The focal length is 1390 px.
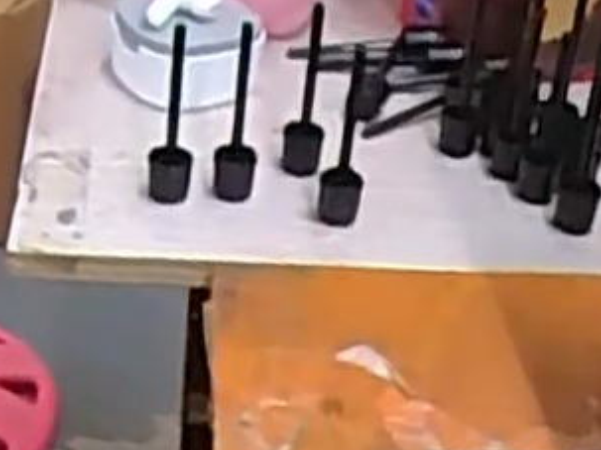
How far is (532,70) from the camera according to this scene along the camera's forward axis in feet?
1.747

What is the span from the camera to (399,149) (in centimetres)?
52.4

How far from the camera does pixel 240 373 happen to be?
394mm

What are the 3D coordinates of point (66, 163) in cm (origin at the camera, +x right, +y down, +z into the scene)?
(-8.1, -2.1, 48.2)

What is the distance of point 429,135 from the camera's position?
1.715 ft

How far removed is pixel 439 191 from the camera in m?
0.506

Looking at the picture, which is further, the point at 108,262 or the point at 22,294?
the point at 22,294

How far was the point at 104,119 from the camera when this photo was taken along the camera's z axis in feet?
1.675

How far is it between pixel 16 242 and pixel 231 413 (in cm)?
10.5

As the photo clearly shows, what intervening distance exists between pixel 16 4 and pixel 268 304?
109.0cm

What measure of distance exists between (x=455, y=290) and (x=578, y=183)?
0.229 feet

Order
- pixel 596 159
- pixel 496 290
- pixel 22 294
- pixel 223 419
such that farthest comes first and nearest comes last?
pixel 22 294 → pixel 596 159 → pixel 496 290 → pixel 223 419

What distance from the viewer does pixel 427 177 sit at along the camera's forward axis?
1.683 ft

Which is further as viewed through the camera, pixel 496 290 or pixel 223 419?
pixel 496 290

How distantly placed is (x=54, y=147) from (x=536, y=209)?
0.556ft

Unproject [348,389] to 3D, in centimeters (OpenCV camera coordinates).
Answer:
(1.3, 4.6, 39.3)

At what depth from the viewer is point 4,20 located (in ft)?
4.834

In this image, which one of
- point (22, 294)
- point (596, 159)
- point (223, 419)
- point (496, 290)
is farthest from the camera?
point (22, 294)

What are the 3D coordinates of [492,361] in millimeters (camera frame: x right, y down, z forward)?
(55, 39, 406)

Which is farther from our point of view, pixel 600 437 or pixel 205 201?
pixel 205 201

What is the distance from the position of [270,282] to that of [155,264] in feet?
0.128

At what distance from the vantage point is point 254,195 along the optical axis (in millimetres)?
476

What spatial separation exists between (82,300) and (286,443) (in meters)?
1.214
